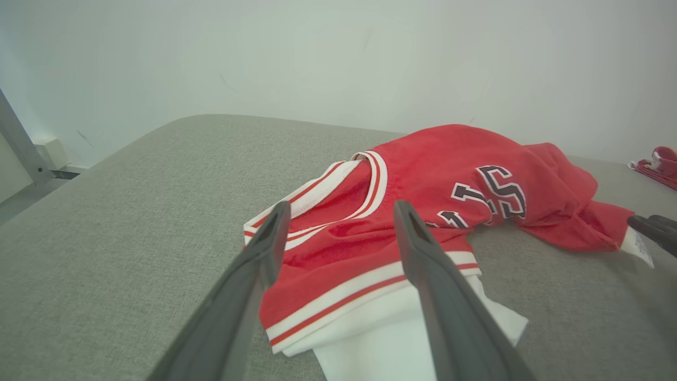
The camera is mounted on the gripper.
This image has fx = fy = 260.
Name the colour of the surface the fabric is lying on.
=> The surface is grey.
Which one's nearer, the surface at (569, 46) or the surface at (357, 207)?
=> the surface at (357, 207)
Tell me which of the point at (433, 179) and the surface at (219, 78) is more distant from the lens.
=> the surface at (219, 78)
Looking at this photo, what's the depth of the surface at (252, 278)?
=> 7.2 cm
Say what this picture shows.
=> The picture shows a rumpled sports jersey on a flat surface, seen from between two gripper fingers.
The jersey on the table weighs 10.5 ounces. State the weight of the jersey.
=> The jersey weighs 10.5 ounces.
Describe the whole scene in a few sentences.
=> A crumpled red sports jersey with white striped trim and dark lettering edged in white lies on a grey surface in front of a pale wall. Two dark gripper fingers reach in from the bottom of the view, and another dark gripper tip is at the right edge near a white tag on the fabric. Part of another red and white item is visible at the far right.
